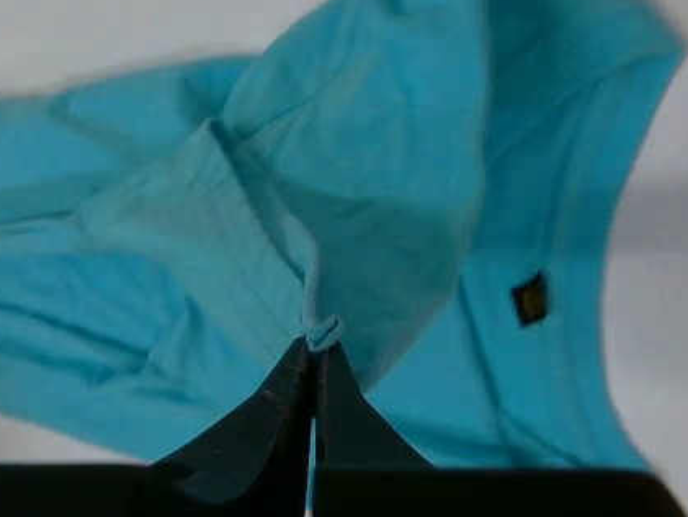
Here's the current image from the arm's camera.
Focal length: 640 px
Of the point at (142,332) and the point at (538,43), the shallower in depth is the point at (538,43).
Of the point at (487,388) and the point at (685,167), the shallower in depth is the point at (685,167).
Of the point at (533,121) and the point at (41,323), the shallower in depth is the point at (533,121).
